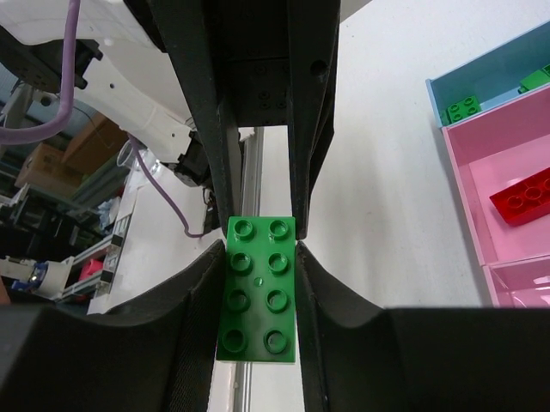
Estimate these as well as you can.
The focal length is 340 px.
A curtain drawn sideways across the camera's view hides the green lego at (256,332) sooner than the green brick at (537,79). Was it drawn from the right or left?
Answer: left
If someone pokes the left side of the green lego at (256,332) from the camera's perspective, does it slide closer or farther with respect to the green brick at (537,79)?
Answer: closer
Compared with the left side of the image, does the right side show less or more of the light blue bin at (491,77)?
Answer: more
